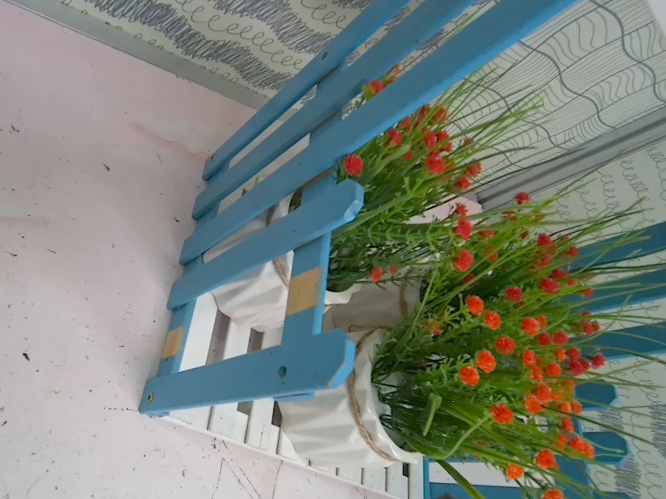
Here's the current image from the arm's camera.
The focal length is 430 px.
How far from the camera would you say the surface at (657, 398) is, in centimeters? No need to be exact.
68 cm from the camera.
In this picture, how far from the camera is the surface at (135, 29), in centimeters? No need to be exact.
36 cm or so.
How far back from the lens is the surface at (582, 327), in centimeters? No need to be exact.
Around 34 cm.
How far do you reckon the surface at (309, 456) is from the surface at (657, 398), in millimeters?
~575 mm
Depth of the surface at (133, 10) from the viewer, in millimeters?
Looks like 349 mm.
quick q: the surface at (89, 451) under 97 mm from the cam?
No
